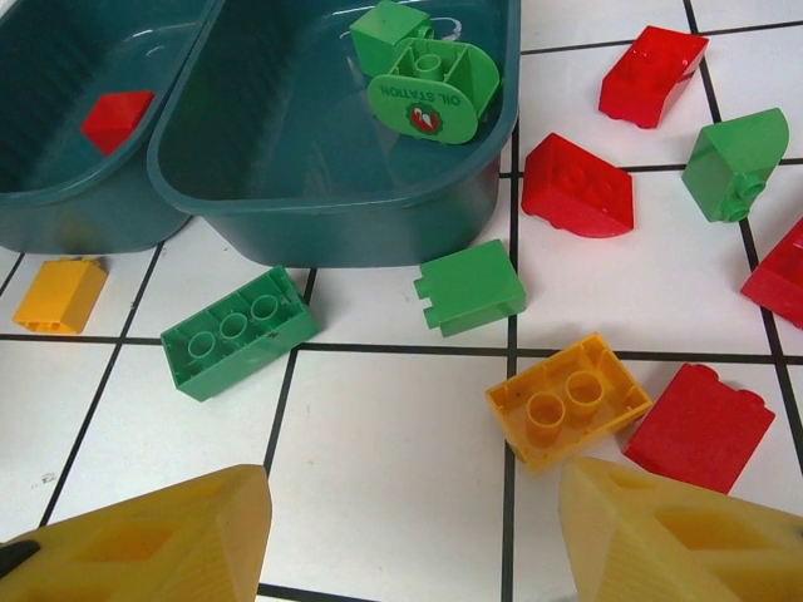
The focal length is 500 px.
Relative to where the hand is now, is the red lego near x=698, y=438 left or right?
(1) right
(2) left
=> 1
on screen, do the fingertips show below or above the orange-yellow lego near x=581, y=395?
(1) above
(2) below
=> 2
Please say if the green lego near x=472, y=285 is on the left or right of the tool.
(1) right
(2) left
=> 1
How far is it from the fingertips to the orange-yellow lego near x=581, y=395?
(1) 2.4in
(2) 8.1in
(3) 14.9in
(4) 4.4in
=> 4
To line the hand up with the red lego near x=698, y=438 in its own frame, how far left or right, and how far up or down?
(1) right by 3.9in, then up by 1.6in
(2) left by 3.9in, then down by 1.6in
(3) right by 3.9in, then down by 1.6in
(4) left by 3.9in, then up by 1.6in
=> 3
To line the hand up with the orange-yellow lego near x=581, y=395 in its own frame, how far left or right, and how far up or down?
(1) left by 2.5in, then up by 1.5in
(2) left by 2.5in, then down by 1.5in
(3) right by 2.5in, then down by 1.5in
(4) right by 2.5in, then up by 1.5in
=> 3
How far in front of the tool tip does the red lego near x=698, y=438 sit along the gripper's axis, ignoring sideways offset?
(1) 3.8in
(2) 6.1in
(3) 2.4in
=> 3
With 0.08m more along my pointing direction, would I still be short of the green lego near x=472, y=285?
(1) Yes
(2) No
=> 1
